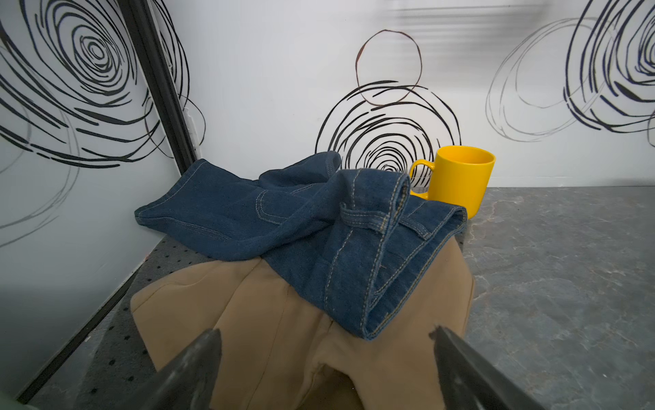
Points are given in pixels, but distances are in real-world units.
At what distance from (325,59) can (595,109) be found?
50.5 cm

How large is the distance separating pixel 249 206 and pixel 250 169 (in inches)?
7.83

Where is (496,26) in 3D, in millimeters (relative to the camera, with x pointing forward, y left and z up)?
(371, -278, 273)

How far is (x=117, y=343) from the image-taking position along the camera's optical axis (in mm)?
203

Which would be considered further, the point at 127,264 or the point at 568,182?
the point at 568,182

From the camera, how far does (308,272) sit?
206 millimetres

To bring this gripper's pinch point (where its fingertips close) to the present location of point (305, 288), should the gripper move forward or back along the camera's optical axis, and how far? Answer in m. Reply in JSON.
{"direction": "forward", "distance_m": 0.102}

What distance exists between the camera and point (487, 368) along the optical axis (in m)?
0.069

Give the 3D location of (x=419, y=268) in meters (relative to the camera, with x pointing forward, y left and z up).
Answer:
(0.198, -0.081, -0.050)

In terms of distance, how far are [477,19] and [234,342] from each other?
0.527m

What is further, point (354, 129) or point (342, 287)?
point (354, 129)

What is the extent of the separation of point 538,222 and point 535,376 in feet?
0.890

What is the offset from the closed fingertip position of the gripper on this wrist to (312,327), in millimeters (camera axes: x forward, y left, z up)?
(84, 10, -38)

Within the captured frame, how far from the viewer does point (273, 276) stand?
21.6cm

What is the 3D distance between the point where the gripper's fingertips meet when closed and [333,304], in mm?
83

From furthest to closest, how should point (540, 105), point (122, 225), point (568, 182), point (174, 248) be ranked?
1. point (568, 182)
2. point (540, 105)
3. point (122, 225)
4. point (174, 248)

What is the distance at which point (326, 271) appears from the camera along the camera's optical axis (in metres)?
0.192

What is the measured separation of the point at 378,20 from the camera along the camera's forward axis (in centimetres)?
37.7

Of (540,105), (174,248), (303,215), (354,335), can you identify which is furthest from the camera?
(540,105)

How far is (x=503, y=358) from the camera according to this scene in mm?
205

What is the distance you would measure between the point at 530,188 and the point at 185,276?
2.059 feet

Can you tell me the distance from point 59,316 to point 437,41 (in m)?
0.643

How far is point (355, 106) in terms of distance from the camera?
445 mm

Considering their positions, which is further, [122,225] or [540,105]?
[540,105]

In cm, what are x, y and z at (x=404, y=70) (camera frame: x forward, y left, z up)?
(41.1, -14.2, 22.7)

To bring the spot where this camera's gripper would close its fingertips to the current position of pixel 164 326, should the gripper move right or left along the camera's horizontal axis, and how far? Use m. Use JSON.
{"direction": "left", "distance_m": 0.132}

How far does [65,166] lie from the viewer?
0.280m
